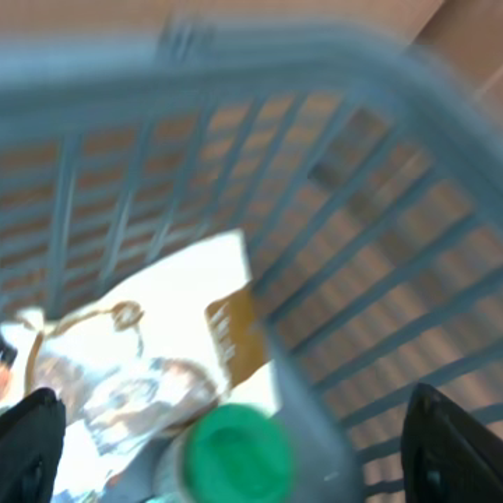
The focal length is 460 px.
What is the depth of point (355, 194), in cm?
32.0
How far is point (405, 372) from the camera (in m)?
0.33
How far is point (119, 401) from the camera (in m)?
0.30
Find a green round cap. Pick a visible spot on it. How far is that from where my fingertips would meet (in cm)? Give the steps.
Where the fingertips would meet: pixel (214, 413), depth ≈ 9.5 cm
Green round cap: pixel (238, 449), depth ≈ 27.6 cm
Forward = object depth - fingertip depth = 27.6 - 9.5 = 18.1 cm
Right of the fingertips ≈ 1.2 cm
Down from the fingertips ≈ 8.6 cm
Total distance = sqrt(forward^2 + right^2 + down^2) = sqrt(18.1^2 + 1.2^2 + 8.6^2) = 20.1 cm
